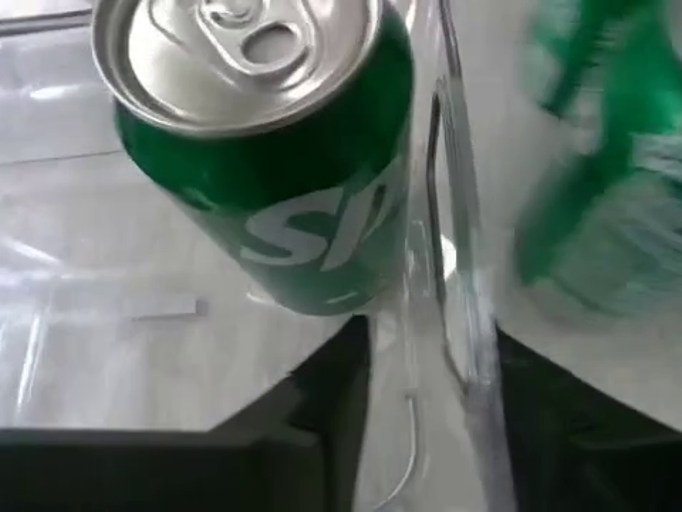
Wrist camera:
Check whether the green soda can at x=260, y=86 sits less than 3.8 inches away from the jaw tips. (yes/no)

yes

